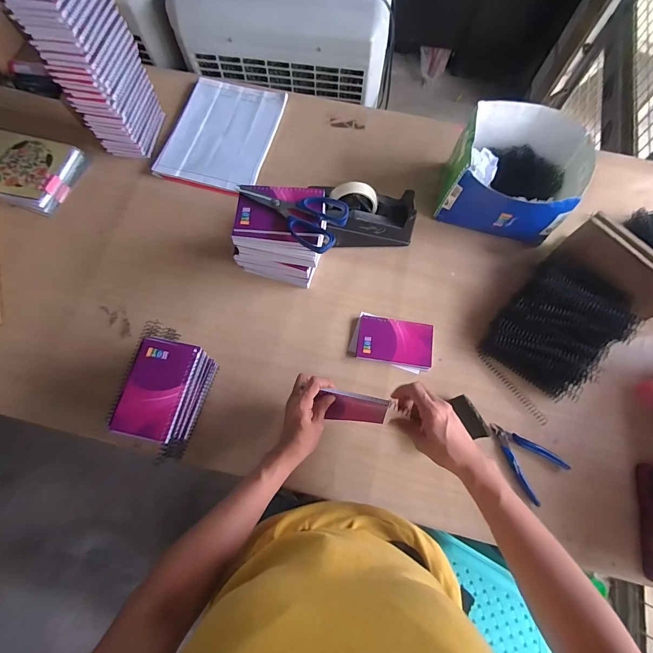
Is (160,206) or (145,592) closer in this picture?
(145,592)

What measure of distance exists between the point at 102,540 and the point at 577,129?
2.020 meters

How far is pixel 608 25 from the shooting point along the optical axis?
1.473 metres

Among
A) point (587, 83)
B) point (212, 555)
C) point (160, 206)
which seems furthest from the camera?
point (587, 83)

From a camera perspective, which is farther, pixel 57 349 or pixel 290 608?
pixel 57 349

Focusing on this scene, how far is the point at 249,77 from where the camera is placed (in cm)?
88.6

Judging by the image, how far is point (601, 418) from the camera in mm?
579

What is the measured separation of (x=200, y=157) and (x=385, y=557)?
817mm

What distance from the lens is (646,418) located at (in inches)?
23.48

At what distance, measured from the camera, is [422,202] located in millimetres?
747

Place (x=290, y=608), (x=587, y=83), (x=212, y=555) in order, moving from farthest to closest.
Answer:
1. (x=587, y=83)
2. (x=212, y=555)
3. (x=290, y=608)

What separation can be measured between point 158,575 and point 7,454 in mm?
1641

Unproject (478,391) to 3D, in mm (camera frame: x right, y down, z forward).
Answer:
(268, 115, 598)

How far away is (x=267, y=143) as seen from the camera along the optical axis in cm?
77.4

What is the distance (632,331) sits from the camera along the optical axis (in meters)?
0.570

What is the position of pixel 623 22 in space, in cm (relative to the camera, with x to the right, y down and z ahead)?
(122.8, -125.7, 140.5)

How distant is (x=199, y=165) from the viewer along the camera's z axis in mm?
751

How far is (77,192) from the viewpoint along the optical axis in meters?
0.747

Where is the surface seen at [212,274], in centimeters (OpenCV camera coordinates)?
(-21.7, -9.9, 65.1)

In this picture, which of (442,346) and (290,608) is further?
(442,346)

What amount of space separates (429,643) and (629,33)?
1986 mm

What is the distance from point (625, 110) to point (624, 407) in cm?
112.7

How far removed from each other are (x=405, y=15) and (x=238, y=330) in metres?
2.508
